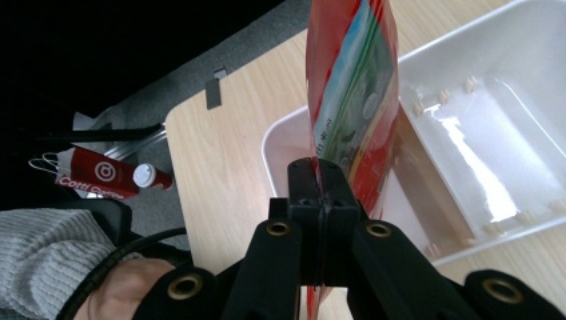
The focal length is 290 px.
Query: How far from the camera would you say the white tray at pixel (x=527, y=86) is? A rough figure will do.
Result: 0.25 m
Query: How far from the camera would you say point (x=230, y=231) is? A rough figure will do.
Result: 0.33 m
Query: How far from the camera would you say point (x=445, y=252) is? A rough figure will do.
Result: 0.25 m
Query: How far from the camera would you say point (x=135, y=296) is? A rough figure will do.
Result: 0.21 m
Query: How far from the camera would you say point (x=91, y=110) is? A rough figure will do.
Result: 1.22 m
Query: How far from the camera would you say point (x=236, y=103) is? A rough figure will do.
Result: 0.38 m
